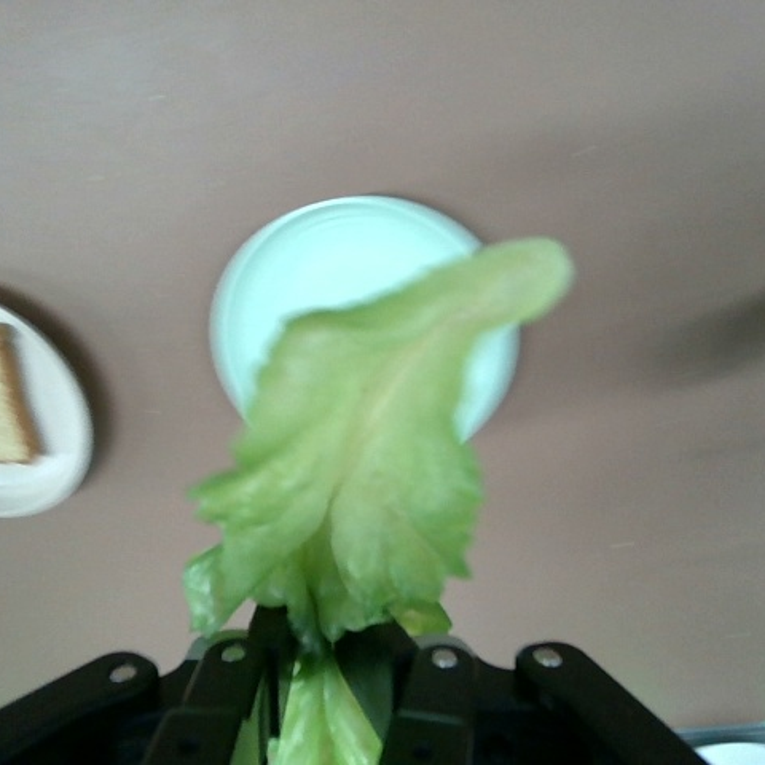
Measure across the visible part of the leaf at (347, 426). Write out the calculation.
Actual size ≈ 4.9 cm
Edge pixels: (254, 394), (478, 473)
Apparent size = √((478 - 254)² + (473 - 394)²) = 238 px
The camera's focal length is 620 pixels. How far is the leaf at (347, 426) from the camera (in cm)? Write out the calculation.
Depth = focal length · actual size / apparent size = 620 · 4.9 / 238 = 12.8 cm
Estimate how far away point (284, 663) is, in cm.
13.4
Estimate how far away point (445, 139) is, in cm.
37.9
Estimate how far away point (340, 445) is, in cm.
12.4
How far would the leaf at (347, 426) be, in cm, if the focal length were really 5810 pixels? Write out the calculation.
Depth = focal length · actual size / apparent size = 5810 · 4.9 / 238 = 119.6 cm
